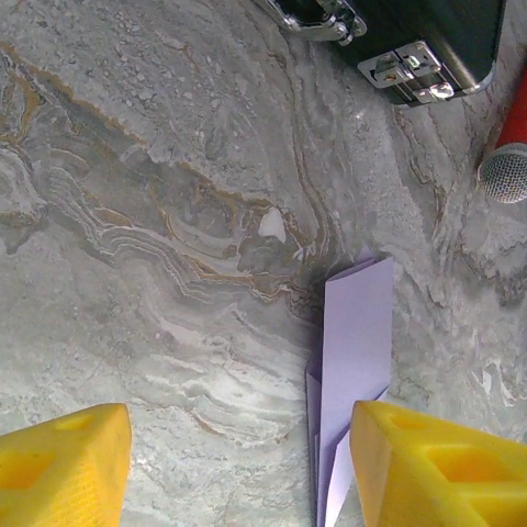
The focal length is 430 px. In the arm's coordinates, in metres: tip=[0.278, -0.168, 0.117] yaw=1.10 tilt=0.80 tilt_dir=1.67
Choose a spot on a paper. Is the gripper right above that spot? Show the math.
Paper: pixel (348, 372)
Where the gripper would land: (68, 343)
Error right in the image ≈ 0.185 m
Error up in the image ≈ -0.048 m
Image right, in the arm's axes = (cos(yaw), sin(yaw)) = (cos(1.10), sin(1.10)) = (0.454, 0.891)
Image up, in the arm's axes = (-sin(yaw), cos(yaw)) = (-0.891, 0.454)
Move = error right · image right + error up · image up = 0.185 · (0.454, 0.891) + (-0.048) · (-0.891, 0.454) = (0.127, 0.143) m
Goal = tip + move = (0.278, -0.168) + (0.127, 0.143) = (0.405, -0.025) m
Length of the move = √(0.127² + 0.143²) = 0.191 m
Lined up (within 0.02 m)? 0.191 ≥ 0.02, so no
